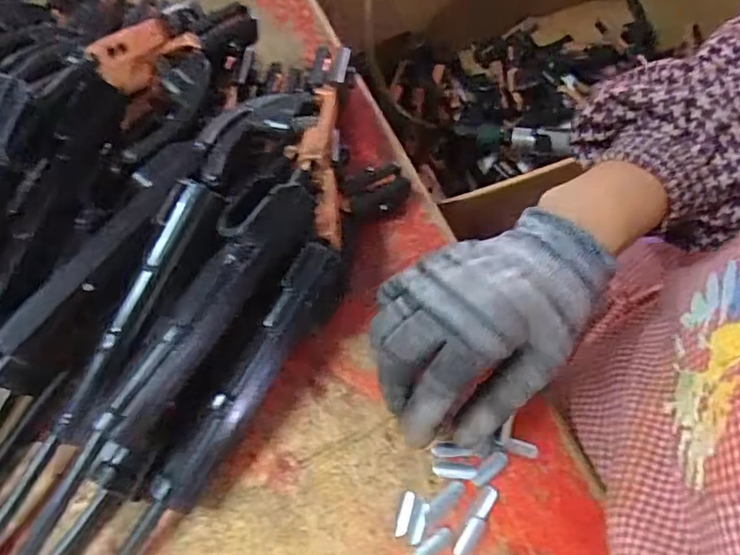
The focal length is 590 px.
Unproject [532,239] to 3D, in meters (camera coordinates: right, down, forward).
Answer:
(0.083, -0.020, 0.302)

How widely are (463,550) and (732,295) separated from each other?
6.98 inches

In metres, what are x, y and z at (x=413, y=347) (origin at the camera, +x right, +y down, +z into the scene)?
(0.020, 0.033, 0.278)

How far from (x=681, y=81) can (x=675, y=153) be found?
0.04 meters

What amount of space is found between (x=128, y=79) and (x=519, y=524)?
345 mm

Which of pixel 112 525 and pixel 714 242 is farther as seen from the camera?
pixel 714 242

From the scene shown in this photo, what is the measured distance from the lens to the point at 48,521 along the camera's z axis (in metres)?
0.32

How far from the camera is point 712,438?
0.23 meters

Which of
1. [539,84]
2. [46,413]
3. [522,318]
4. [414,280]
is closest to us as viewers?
[522,318]

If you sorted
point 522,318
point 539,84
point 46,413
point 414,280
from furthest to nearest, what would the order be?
1. point 539,84
2. point 46,413
3. point 414,280
4. point 522,318

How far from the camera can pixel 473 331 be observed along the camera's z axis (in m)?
0.27

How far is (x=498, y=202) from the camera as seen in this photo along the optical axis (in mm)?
474

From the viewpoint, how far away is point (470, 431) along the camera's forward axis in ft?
0.94

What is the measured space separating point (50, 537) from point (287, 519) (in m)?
0.13

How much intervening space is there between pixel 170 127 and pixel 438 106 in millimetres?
459

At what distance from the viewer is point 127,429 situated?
0.28 meters

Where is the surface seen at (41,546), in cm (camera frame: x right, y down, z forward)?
(-17.7, 14.5, 31.9)

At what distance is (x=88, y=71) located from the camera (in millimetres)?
339

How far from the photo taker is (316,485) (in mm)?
322

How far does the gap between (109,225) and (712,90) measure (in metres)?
0.34

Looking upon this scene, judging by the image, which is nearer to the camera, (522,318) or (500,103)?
(522,318)

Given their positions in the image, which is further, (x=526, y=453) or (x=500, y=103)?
(x=500, y=103)

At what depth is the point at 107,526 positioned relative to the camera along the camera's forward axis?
31.9cm
